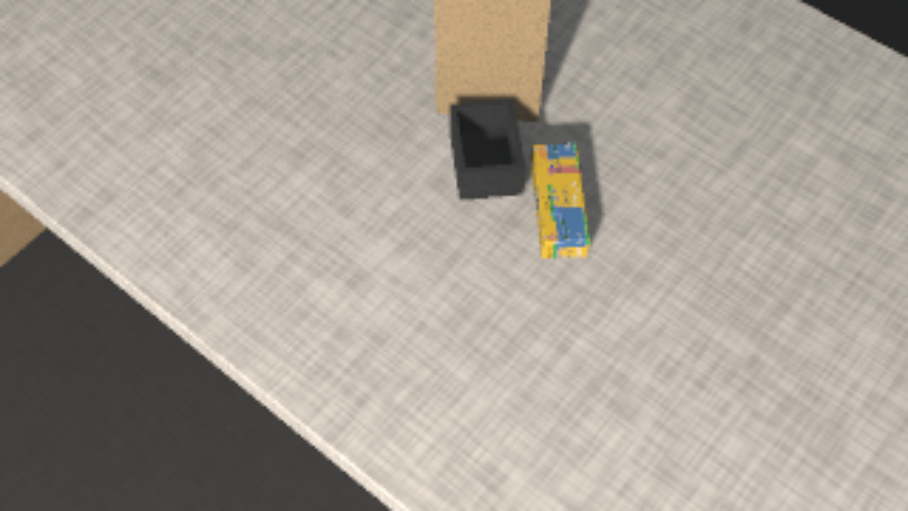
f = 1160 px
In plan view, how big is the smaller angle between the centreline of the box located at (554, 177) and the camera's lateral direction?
87°
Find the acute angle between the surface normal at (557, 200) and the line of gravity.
0°
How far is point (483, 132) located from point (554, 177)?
88 mm
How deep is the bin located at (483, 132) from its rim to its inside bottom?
34 mm
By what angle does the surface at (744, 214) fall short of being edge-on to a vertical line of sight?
90°
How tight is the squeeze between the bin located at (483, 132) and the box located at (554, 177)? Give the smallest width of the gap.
9 mm
